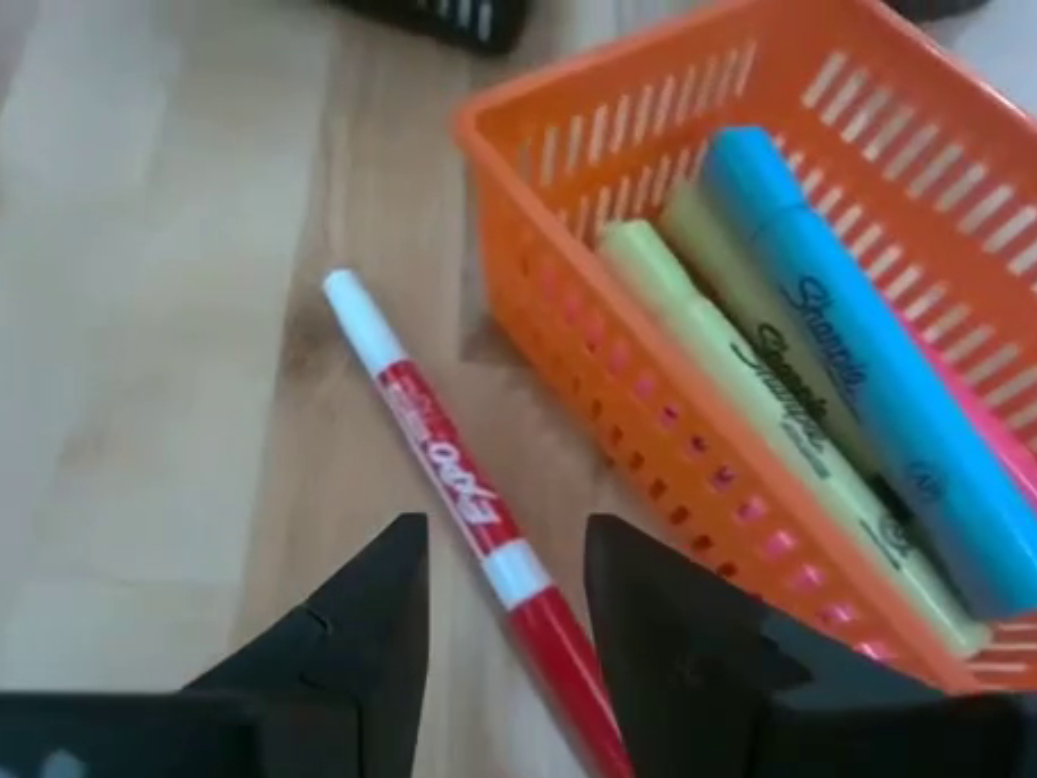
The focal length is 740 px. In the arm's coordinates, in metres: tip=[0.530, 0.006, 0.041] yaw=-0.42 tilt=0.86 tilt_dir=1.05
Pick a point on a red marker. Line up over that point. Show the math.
Red marker: pixel (554, 643)
Going straight down, the gripper lands at: (460, 614)
Offset right in the image ≈ 0.017 m
Offset up in the image ≈ -0.007 m
Image right, in the arm's axes = (cos(yaw), sin(yaw)) = (cos(-0.42), sin(-0.42)) = (0.913, -0.408)
Image up, in the arm's axes = (-sin(yaw), cos(yaw)) = (0.408, 0.913)
Move = offset right · image right + offset up · image up = 0.017 · (0.913, -0.408) + (-0.007) · (0.408, 0.913) = (0.013, -0.013) m
Target = tip + move = (0.530, 0.006) + (0.013, -0.013) = (0.543, -0.007) m
Length of the move = √(0.013² + (-0.013)²) = 0.018 m
Lined up already (within 0.02 m)? 0.018 < 0.02, so yes
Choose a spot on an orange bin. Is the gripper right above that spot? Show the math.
Orange bin: pixel (1004, 241)
Going straight down, the gripper lands at: (460, 614)
Offset right in the image ≈ 0.118 m
Offset up in the image ≈ 0.077 m
Image right, in the arm's axes = (cos(yaw), sin(yaw)) = (cos(-0.42), sin(-0.42)) = (0.913, -0.408)
Image up, in the arm's axes = (-sin(yaw), cos(yaw)) = (0.408, 0.913)
Move = offset right · image right + offset up · image up = 0.118 · (0.913, -0.408) + 0.077 · (0.408, 0.913) = (0.139, 0.022) m
Target = tip + move = (0.530, 0.006) + (0.139, 0.022) = (0.669, 0.028) m
Length of the move = √(0.139² + 0.022²) = 0.141 m
Lined up (within 0.02 m)? 0.141 ≥ 0.02, so no
